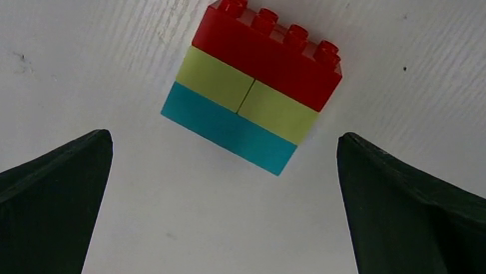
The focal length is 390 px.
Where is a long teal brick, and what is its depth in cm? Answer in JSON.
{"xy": [190, 109], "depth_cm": 18.0}
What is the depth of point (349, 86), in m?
0.194
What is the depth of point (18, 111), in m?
0.239
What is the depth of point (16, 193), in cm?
8.8
